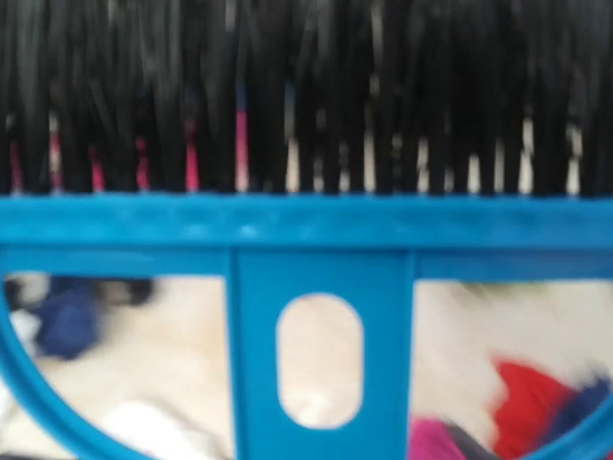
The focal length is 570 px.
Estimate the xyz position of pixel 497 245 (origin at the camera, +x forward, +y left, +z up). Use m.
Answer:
(0.065, -0.022, -0.002)

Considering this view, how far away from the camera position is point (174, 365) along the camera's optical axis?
27.5cm

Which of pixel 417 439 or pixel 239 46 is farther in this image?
pixel 417 439

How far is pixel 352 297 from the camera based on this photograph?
0.237ft

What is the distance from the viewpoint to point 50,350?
0.265 m

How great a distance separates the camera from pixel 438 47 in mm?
64

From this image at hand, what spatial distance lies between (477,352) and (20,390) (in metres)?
0.245

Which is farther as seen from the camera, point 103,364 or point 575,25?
point 103,364

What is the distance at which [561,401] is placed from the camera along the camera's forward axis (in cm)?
26.0

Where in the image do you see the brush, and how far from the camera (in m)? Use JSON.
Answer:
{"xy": [315, 228], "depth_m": 0.067}

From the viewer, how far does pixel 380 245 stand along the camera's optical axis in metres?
0.067

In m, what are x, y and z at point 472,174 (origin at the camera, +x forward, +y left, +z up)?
(0.067, -0.020, 0.007)

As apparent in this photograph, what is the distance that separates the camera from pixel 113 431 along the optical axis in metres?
0.255

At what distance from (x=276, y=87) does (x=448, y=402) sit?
9.40 inches

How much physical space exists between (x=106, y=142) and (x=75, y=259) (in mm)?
18

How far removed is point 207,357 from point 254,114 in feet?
0.751

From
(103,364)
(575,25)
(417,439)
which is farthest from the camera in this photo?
(103,364)

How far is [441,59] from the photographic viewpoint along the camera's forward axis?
6.4 cm
